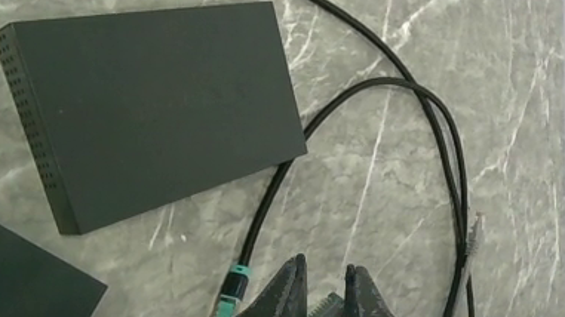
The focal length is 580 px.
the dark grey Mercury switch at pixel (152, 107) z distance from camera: 30.1 cm
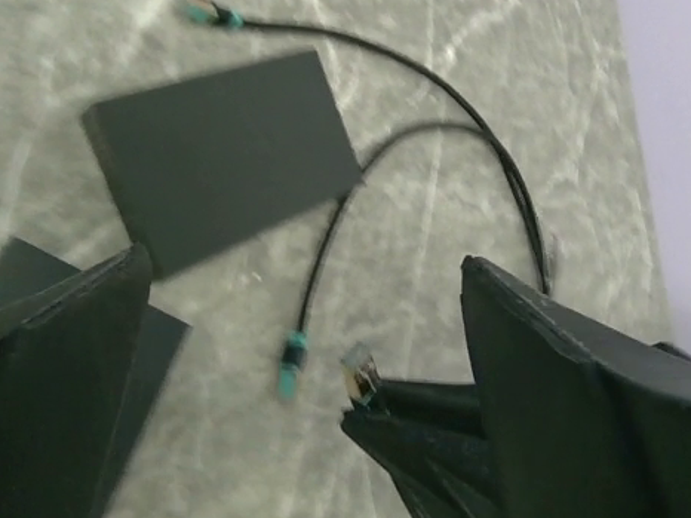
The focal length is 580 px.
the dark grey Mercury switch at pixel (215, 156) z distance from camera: 33.3 cm
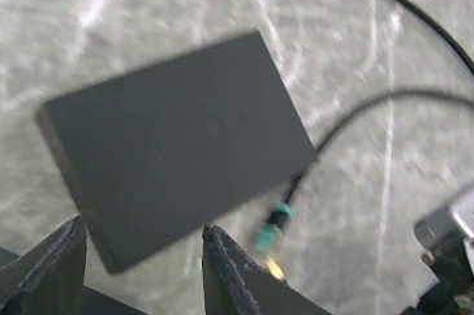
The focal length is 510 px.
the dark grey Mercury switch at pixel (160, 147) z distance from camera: 29.1 cm
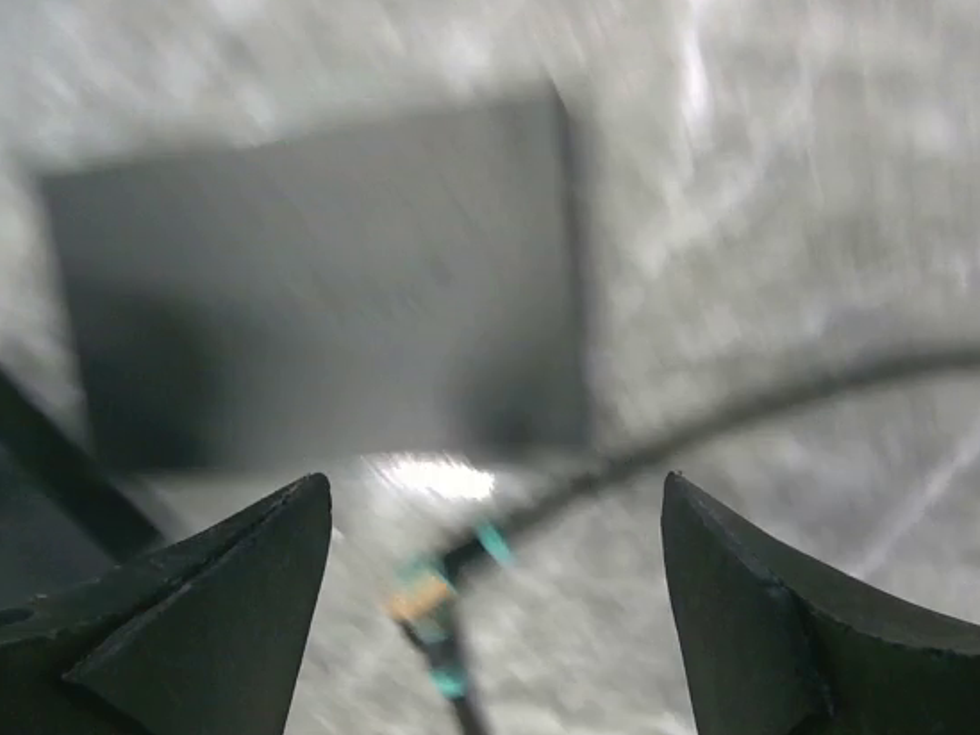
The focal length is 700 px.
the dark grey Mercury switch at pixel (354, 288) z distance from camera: 19.8 cm
